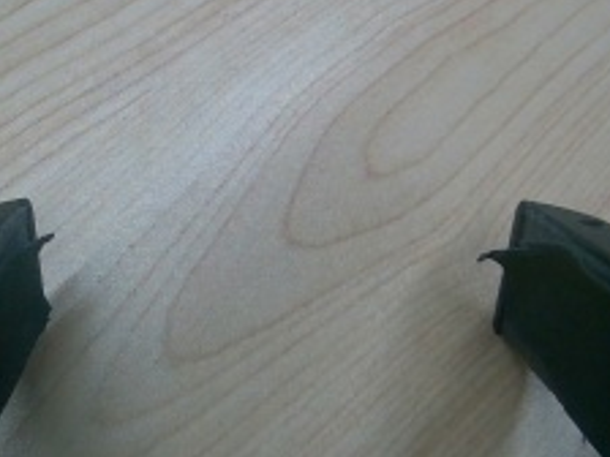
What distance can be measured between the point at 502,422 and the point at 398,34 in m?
0.08

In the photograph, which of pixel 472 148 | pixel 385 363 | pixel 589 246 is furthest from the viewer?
pixel 472 148

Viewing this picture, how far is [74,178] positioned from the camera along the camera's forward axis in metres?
0.11

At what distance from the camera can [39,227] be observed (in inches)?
4.20

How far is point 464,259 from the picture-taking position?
0.12 meters

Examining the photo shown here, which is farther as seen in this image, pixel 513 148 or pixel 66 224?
pixel 513 148

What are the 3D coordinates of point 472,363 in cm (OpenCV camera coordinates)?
(2.9, 2.4, 10.8)

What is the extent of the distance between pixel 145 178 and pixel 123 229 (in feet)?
0.04

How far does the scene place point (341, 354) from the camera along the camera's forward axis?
4.11 inches

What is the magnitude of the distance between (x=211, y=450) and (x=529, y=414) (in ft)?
0.18

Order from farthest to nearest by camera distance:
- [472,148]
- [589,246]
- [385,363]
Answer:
[472,148]
[385,363]
[589,246]

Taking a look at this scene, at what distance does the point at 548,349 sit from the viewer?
0.292 ft

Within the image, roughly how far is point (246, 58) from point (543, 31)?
0.224 feet

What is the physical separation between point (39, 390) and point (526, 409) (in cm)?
8.3

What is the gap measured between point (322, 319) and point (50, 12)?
9.2cm

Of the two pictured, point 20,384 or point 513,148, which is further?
point 513,148

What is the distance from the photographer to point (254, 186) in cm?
11.6

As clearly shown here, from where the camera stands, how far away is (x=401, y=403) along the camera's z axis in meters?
0.10

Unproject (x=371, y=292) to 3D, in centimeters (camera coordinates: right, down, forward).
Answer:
(1.2, 1.2, 11.0)

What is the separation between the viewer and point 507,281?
98mm

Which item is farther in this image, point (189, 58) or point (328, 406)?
point (189, 58)

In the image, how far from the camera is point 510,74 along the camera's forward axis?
13.6 cm

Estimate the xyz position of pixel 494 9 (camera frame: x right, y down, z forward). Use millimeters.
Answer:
(43, -50, 144)
